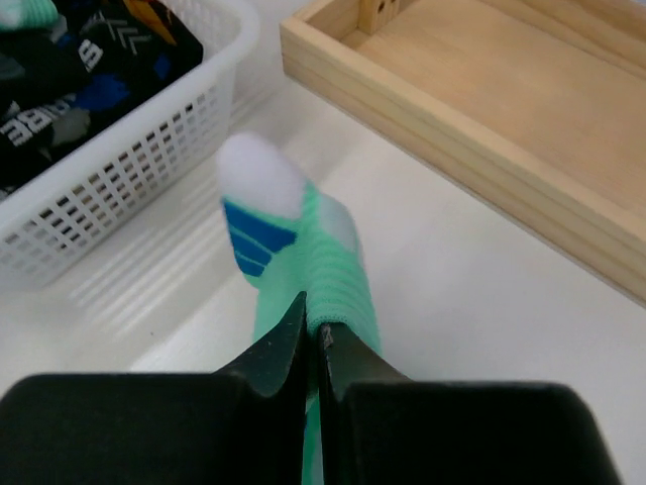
Which one's further back, the point at (156, 60) or the teal-and-white sock at pixel (303, 263)?
the point at (156, 60)

Camera distance of the point at (408, 25)?
roughly 40.4 cm

Quick one: depth of the point at (326, 287)?
roughly 12.5 cm

What distance is the point at (36, 54) from the camera at?
roughly 25.5 cm

